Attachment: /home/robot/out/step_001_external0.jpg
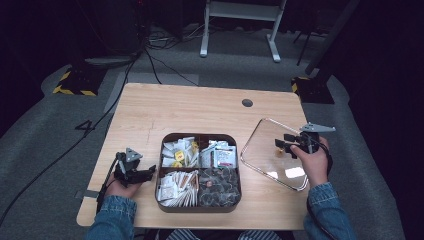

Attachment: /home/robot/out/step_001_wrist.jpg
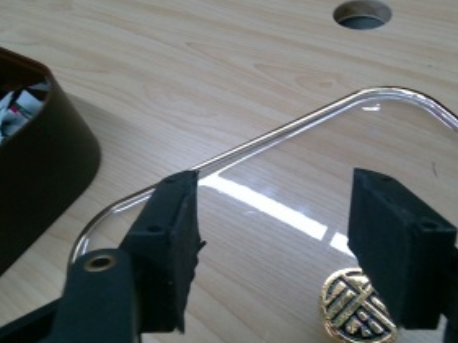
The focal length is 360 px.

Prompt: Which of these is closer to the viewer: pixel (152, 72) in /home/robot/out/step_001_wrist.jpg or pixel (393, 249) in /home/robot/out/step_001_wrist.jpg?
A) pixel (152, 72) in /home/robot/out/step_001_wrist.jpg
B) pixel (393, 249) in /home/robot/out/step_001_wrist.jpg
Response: B)

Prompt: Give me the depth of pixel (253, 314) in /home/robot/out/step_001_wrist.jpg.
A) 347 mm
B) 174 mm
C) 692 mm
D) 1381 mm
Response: B)

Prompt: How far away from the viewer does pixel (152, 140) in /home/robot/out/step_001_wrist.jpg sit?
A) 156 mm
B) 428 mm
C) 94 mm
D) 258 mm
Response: D)

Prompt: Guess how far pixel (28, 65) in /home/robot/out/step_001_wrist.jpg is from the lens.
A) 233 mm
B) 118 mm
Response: A)

